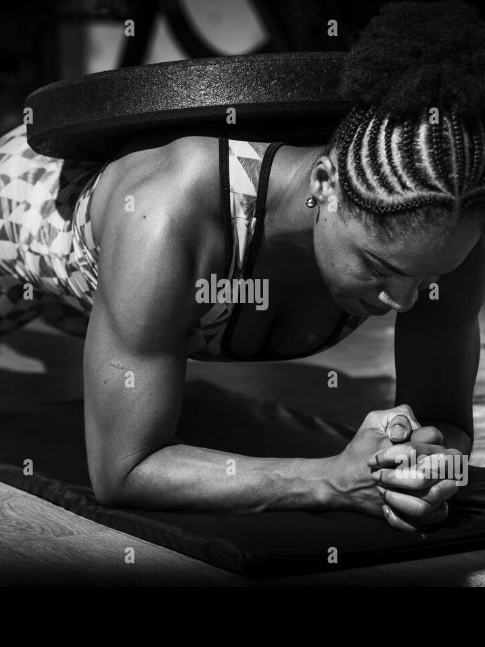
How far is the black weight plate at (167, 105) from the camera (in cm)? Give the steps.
Opposite edges: (25, 122), (340, 89)
Physical size ~ 35.1 cm
Size in the image = sqrt((340 - 25)**2 + (122 - 89)**2) = 317 px
Focal length ~ 1220 px
Distance = focal length * physical size / size in the image = 1220 * 35.1 / 317 = 135.1 cm
